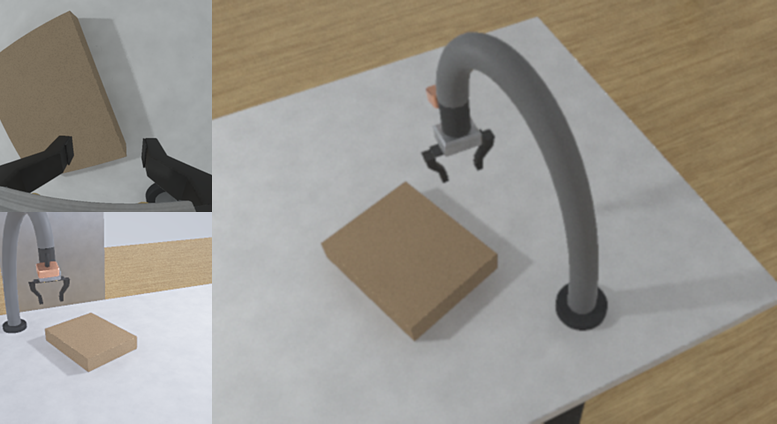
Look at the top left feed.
fingertips to the box at <54, 95>, forward component along the gripper's pointing direction only?
13.4 centimetres
Left or right of the claw is the box at <54, 95>?
left
